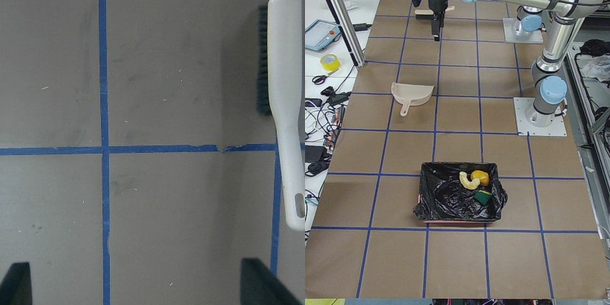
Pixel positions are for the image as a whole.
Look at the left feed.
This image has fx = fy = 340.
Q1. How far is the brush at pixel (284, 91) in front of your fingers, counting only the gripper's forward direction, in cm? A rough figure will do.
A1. about 26 centimetres

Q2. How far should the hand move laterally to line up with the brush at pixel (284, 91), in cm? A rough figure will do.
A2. right 19 centimetres

